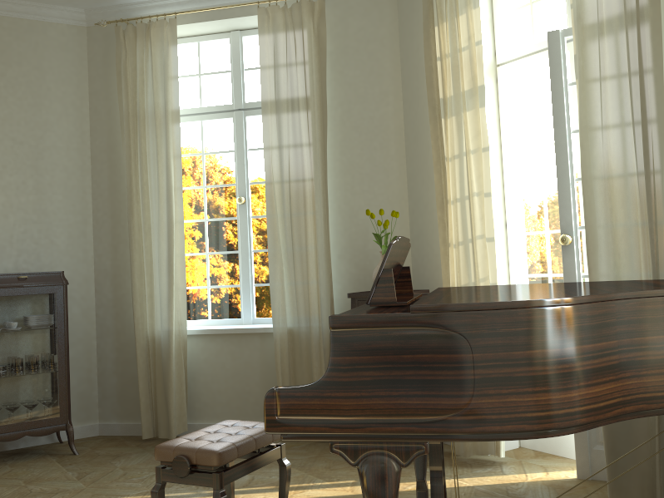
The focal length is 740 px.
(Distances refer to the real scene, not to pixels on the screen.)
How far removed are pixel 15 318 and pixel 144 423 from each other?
1302 mm

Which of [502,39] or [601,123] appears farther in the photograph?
[502,39]

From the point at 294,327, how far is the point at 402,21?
252cm

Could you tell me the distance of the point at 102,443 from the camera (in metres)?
5.88

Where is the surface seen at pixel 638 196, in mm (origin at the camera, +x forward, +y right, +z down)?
(3918, 1614, -277)

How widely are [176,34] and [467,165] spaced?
8.75ft

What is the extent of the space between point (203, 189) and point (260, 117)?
2.61ft

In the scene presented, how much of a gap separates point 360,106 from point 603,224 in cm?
239

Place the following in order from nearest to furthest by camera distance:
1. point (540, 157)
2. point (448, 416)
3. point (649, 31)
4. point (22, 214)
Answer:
1. point (448, 416)
2. point (649, 31)
3. point (540, 157)
4. point (22, 214)

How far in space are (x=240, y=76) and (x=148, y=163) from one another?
1.10 meters

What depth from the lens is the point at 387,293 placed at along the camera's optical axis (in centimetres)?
292

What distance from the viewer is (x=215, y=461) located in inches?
125

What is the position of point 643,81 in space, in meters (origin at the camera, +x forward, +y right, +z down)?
(3.76, 1.58, -0.85)

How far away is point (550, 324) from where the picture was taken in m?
2.47

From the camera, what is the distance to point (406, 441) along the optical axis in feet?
8.24

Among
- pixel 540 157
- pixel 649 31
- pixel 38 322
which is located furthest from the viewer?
pixel 38 322

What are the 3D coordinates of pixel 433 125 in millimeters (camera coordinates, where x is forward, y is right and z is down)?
(5149, 712, -867)

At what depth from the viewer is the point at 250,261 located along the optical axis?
20.5 feet

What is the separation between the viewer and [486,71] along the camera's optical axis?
5.24 meters

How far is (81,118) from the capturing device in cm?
622

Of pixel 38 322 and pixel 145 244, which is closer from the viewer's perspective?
pixel 38 322

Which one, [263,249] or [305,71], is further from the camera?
[263,249]

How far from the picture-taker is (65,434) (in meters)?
6.03
